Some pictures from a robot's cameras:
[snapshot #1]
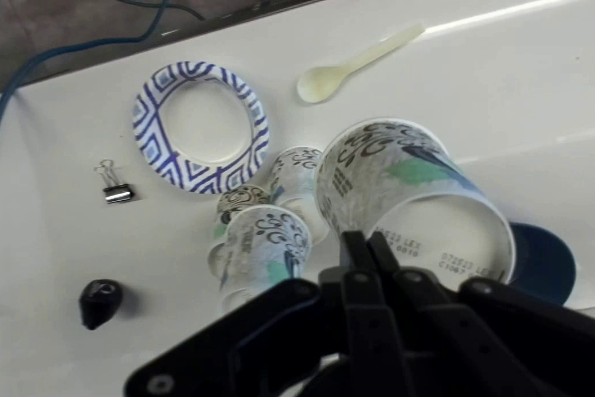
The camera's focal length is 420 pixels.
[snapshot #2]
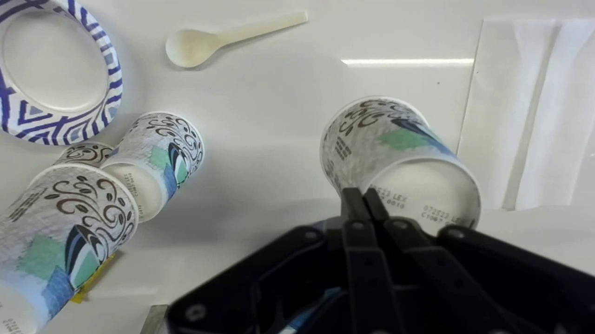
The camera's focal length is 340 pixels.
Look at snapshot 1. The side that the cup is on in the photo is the right.
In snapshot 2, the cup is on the left.
